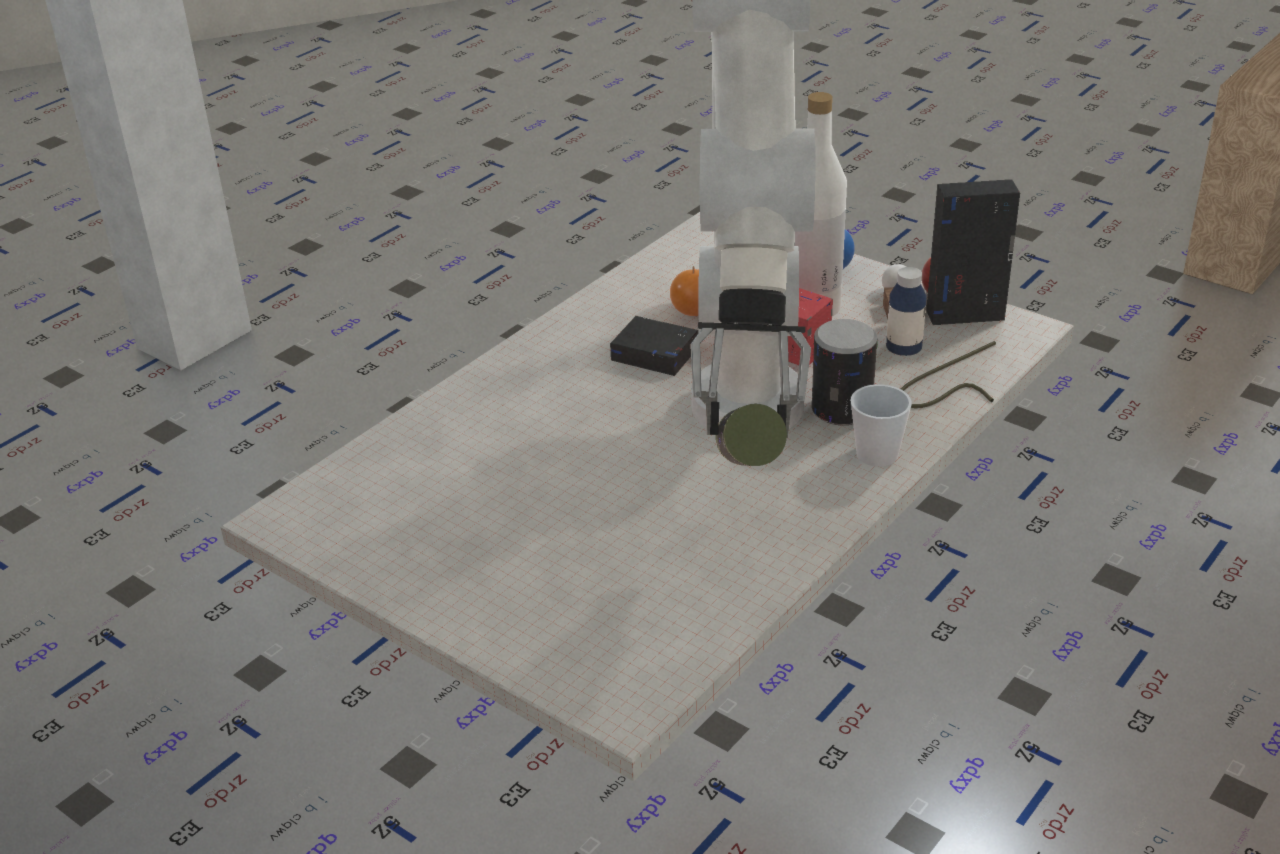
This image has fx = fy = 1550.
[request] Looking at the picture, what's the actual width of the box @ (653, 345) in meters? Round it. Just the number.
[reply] 0.1
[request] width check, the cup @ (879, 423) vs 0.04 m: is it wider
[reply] Yes.
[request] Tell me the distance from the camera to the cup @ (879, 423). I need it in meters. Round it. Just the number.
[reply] 1.8
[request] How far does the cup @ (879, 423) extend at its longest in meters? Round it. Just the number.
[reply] 0.1
